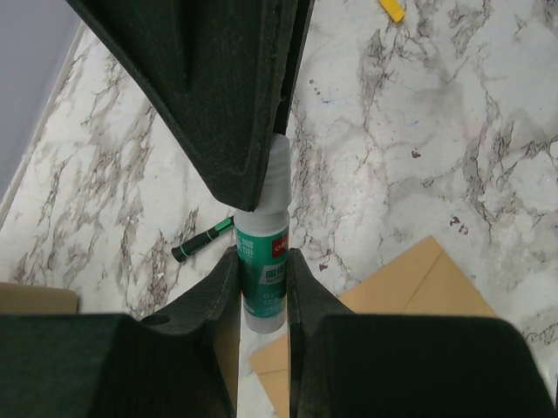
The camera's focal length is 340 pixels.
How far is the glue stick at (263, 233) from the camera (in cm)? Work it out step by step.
True span ≈ 1.8 cm
Edges: (236, 232), (288, 234)
Apparent span = √((288 - 236)² + (234 - 232)²) = 52 px
Distance = focal length · true span / apparent span = 340 · 1.8 / 52 = 11.8 cm
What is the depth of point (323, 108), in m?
0.40
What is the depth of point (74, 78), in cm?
55.7
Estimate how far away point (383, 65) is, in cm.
39.5
